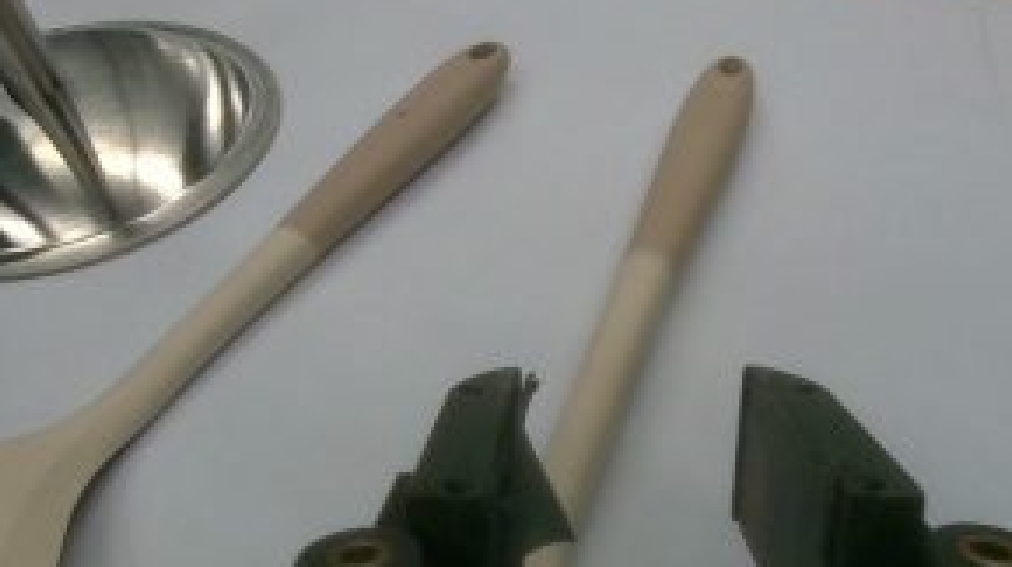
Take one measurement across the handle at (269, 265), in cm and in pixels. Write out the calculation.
Physical size: about 18.6 cm
Edge pixels: (77, 443), (502, 51)
Apparent size = sqrt((502 - 77)^2 + (443 - 51)^2) = 578 px
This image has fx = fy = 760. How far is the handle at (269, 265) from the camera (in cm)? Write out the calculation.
Distance = focal length * physical size / apparent size = 760 * 18.6 / 578 = 24.5 cm
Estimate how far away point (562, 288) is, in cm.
23.0
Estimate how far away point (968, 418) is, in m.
0.202
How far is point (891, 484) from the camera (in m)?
0.072
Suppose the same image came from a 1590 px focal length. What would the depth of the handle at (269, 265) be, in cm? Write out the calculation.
Distance = focal length * physical size / apparent size = 1590 * 18.6 / 578 = 51.2 cm
